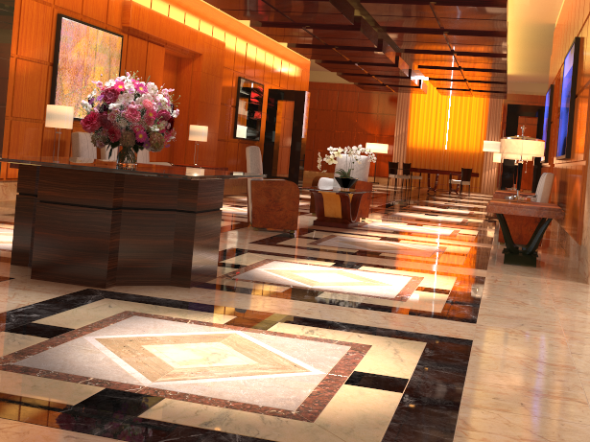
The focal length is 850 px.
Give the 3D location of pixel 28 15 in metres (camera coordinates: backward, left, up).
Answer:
(-10.88, 3.49, 2.68)

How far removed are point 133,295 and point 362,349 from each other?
1.57 m

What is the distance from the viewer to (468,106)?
3156 centimetres

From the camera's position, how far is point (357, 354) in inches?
162

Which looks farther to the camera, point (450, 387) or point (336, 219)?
point (336, 219)

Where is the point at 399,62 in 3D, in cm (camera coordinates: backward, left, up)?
(-2136, -265, 401)

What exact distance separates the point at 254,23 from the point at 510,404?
1350cm

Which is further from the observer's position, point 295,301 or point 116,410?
point 295,301

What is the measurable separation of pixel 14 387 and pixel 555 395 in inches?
86.3

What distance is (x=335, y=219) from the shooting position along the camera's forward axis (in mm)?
11176

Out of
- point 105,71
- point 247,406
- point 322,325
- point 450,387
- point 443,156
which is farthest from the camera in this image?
point 443,156

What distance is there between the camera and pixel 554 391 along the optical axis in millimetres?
3745

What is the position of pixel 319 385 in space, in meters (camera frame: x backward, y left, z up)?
(-3.50, -0.10, -0.66)

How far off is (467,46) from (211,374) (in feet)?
46.3

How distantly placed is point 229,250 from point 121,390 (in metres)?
4.51

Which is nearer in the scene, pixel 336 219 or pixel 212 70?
pixel 336 219

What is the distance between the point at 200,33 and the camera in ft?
54.1

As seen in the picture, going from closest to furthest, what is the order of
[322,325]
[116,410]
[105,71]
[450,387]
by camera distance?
[116,410] → [450,387] → [322,325] → [105,71]

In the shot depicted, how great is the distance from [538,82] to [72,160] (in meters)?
27.4

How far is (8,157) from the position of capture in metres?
5.37

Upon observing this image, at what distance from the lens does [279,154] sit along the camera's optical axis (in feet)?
78.3

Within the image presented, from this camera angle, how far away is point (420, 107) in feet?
105

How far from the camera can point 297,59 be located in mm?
24875
